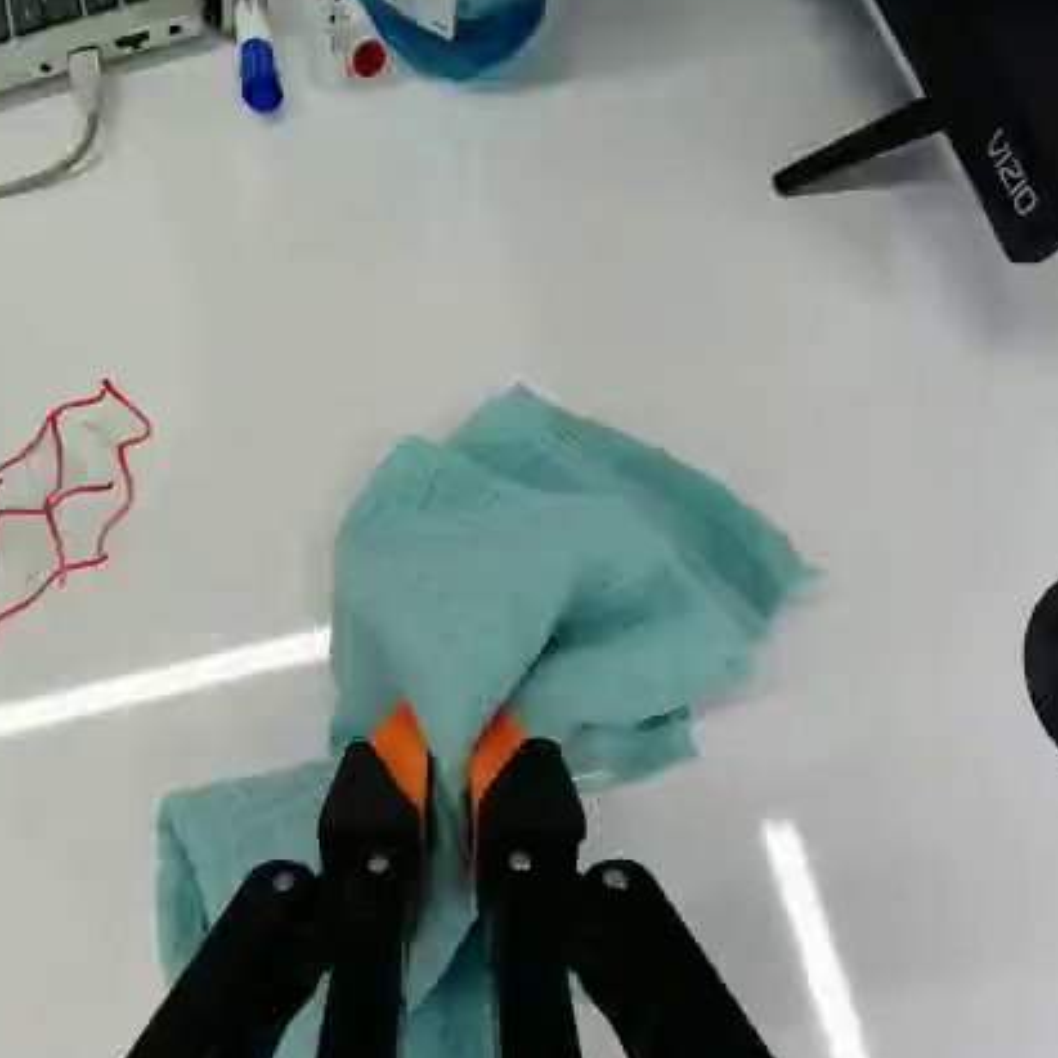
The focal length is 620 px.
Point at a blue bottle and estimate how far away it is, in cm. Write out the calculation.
Position in the image: (495, 11)
Endpoints: (377, 27), (536, 27)
Size in the image = 536 - 377 = 159 px
True size ~ 7.1 cm
Depth = focal length * true size / size in the image = 620 * 7.1 / 159 = 27.7 cm
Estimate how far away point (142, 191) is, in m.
0.28
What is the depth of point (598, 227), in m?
0.27
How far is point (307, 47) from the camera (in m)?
0.29
